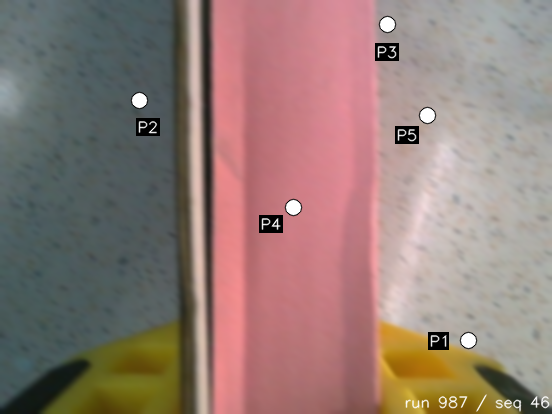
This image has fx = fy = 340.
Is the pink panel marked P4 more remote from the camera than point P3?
no

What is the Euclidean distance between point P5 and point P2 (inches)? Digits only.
6.3

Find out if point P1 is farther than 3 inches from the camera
yes

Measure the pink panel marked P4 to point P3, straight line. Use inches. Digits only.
7.2

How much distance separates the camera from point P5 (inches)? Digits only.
7.5

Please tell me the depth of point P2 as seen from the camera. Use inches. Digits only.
7.2

